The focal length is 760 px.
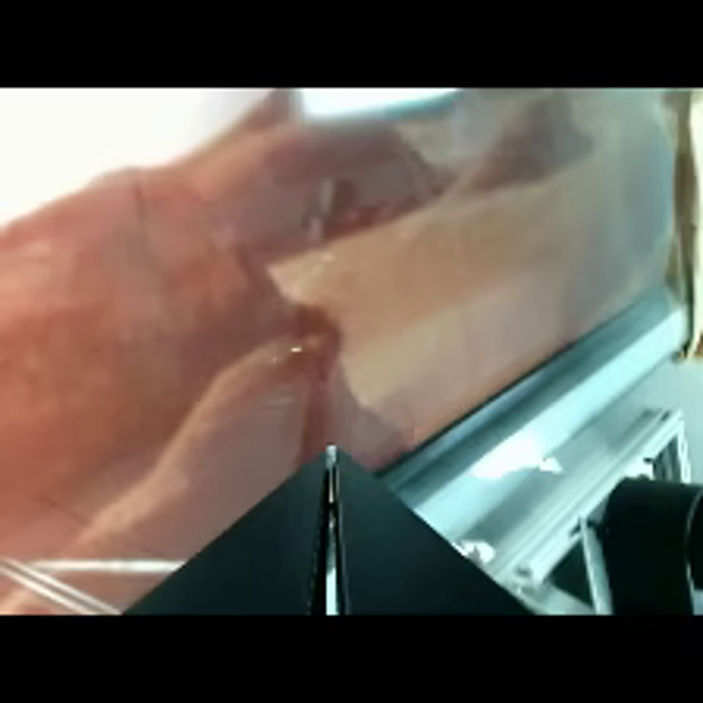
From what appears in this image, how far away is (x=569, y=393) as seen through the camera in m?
0.660

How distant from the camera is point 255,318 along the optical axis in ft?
1.366

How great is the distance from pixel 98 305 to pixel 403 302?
0.229 meters

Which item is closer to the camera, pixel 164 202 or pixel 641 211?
pixel 164 202

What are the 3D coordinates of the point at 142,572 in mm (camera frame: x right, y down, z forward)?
(-91, 103, 371)

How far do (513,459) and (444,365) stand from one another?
0.343 ft

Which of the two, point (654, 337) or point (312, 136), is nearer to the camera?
point (312, 136)

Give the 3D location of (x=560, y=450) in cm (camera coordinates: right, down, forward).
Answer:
(20.0, 7.5, 64.9)

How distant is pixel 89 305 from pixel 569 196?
479mm

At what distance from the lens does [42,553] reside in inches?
13.07

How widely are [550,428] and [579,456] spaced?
60mm

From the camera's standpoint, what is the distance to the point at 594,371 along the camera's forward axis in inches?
27.33

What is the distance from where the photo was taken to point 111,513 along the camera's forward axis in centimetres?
35.6

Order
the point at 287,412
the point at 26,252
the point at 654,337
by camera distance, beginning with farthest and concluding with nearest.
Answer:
the point at 654,337, the point at 287,412, the point at 26,252

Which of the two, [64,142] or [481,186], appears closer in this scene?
[64,142]

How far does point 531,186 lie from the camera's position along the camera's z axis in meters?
0.621

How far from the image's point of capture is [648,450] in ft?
2.439

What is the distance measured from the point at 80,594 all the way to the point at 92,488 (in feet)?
0.161

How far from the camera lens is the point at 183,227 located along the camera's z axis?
0.376 m

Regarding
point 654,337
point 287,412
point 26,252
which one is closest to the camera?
point 26,252

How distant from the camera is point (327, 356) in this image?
46.2 cm

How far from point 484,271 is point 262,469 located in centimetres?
25.8

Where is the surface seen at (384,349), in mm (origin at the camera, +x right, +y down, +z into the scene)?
(38, -9, 501)
